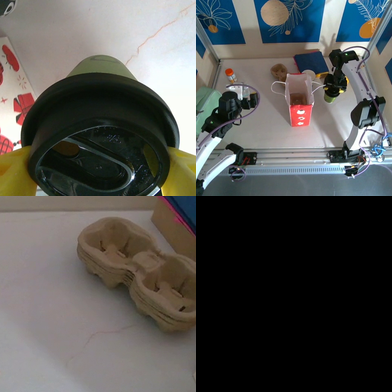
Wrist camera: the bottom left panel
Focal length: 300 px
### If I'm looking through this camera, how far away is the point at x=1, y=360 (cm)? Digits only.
37.5

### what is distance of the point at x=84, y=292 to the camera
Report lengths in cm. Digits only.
47.8

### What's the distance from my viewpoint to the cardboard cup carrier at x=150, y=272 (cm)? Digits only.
43.5

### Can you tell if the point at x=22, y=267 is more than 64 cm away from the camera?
Nope

